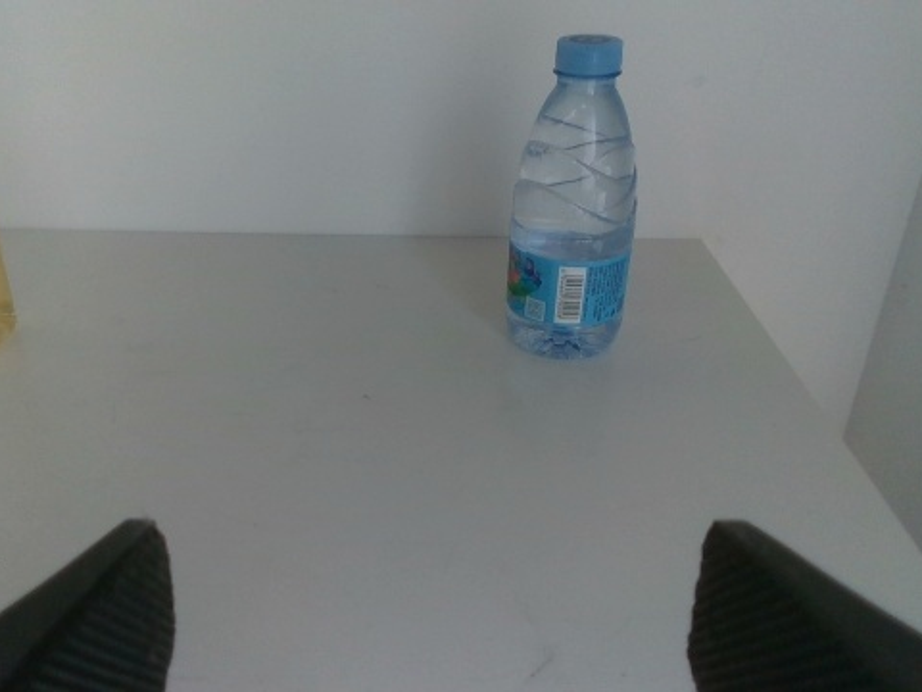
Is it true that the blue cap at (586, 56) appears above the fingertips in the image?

yes

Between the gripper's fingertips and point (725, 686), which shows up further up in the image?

the gripper's fingertips

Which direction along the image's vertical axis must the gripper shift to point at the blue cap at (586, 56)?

up

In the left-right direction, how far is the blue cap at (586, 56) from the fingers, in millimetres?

right by 85 millimeters

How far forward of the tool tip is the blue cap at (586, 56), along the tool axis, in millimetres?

roughly 336 millimeters

